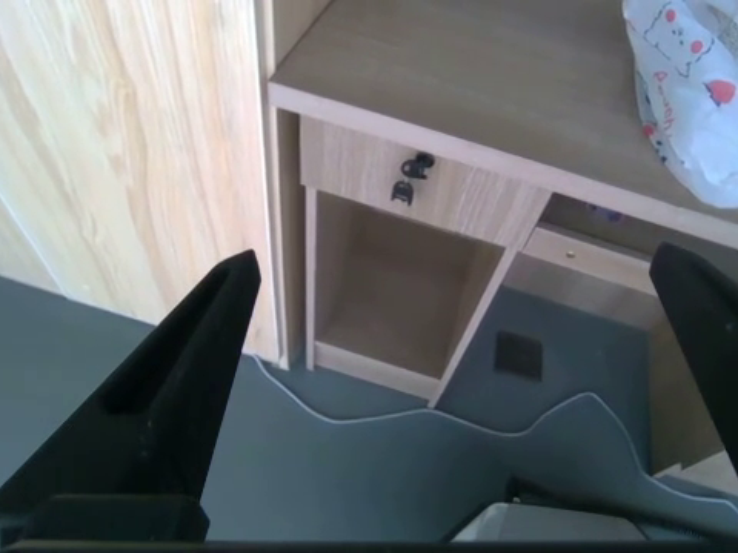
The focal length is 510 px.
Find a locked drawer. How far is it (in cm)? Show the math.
Pixel: (478, 205)
Opposite edges: (302, 149), (535, 222)
Apparent span = sqrt((535 - 302)**2 + (222 - 149)**2) = 244 px
Actual span ~ 28.5 cm
Depth = focal length * actual span / apparent span = 510 * 28.5 / 244 = 59.6 cm
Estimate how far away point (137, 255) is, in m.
0.828
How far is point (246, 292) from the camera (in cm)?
12.6
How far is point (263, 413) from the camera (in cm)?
103.7
